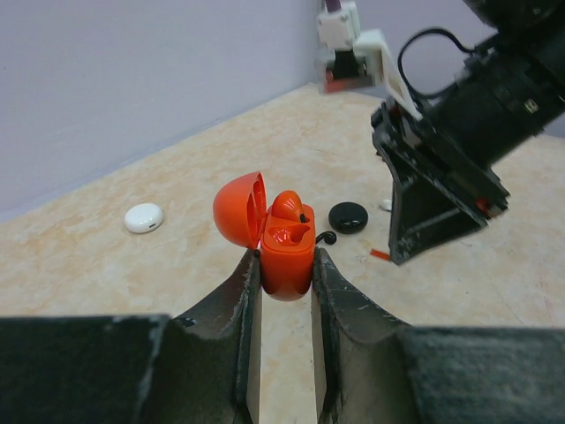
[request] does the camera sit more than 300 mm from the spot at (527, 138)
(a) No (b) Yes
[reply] (a)
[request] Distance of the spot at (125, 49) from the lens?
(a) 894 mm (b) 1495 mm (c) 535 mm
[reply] (c)
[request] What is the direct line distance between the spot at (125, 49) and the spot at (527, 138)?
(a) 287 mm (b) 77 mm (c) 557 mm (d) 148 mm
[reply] (c)
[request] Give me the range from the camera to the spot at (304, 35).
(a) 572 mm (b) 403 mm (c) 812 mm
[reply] (c)
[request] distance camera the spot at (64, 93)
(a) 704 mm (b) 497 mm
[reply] (b)
